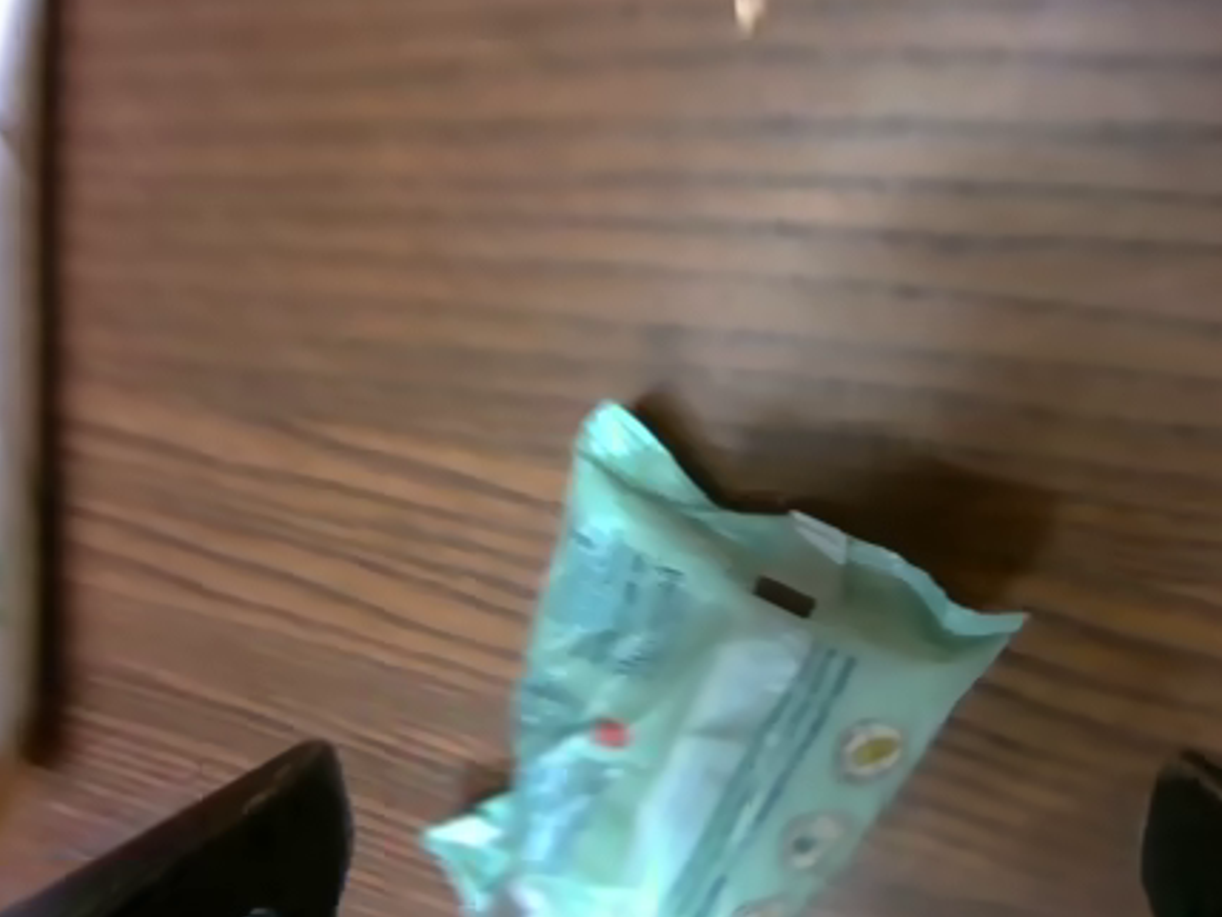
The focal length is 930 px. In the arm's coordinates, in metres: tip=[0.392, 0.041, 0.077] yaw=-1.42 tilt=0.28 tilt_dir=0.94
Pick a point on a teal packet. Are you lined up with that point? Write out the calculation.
Teal packet: at (759, 659)
Where the gripper would land: (792, 645)
Error right in the image ≈ -0.005 m
Error up in the image ≈ -0.003 m
Image right, in the arm's axes = (cos(yaw), sin(yaw)) = (cos(-1.42), sin(-1.42)) = (0.150, -0.989)
Image up, in the arm's axes = (-sin(yaw), cos(yaw)) = (0.989, 0.150)
Move = error right × image right + error up × image up = -0.005 × (0.150, -0.989) + (-0.003) × (0.989, 0.150) = (-0.004, 0.004) m
Target = tip + move = (0.392, 0.041) + (-0.004, 0.004) = (0.388, 0.045) m
Distance to move = √((-0.004)² + 0.004²) = 0.006 m
Lined up (within 0.02 m)? 0.006 < 0.02, so yes
